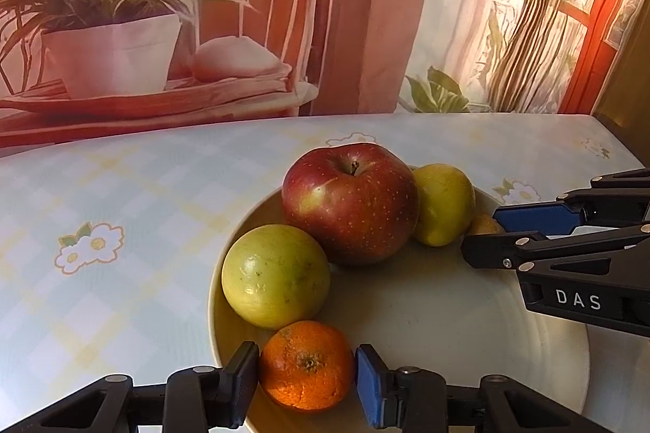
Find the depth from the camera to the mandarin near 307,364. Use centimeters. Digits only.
14.6
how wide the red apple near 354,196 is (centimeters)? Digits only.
6.5
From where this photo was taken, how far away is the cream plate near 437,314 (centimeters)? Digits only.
20.2
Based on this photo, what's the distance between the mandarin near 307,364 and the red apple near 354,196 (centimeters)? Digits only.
7.7
